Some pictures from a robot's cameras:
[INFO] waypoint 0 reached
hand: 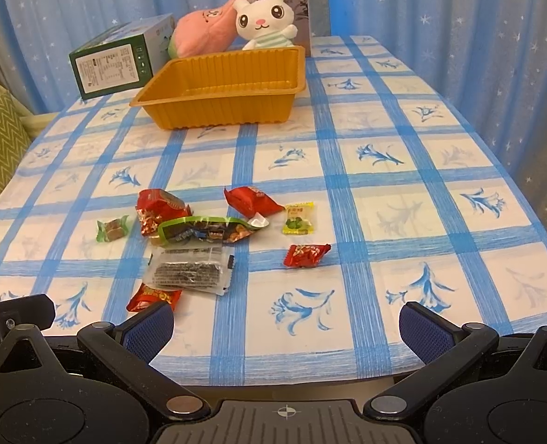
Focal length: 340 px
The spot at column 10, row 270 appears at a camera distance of thirty-six centimetres.
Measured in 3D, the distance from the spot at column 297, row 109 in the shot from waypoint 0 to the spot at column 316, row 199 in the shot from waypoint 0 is twenty-three centimetres.
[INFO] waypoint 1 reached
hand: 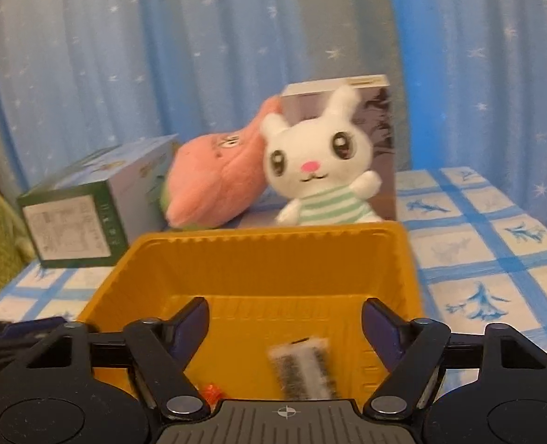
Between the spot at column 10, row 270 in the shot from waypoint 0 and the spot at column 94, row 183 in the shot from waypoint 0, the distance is eighteen centimetres.
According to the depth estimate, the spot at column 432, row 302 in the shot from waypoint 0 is twenty-eight centimetres from the camera.
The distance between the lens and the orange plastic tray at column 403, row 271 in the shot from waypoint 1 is twenty-five centimetres.
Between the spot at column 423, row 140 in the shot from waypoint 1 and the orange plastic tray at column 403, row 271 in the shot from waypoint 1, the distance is forty-five centimetres.
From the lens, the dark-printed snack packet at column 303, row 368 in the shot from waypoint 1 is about twenty-four centimetres away.
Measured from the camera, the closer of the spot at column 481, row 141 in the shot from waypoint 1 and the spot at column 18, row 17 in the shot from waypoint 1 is the spot at column 481, row 141 in the shot from waypoint 1.
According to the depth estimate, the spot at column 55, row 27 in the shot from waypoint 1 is seventy-four centimetres from the camera.
